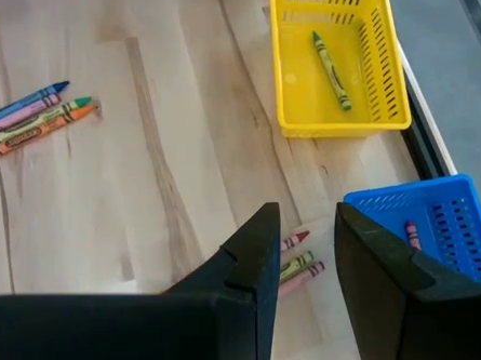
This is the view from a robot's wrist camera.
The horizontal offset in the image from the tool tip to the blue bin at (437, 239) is thirteen centimetres to the right.
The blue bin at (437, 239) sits thirty-two centimetres from the camera.
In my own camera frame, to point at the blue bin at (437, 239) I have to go down.
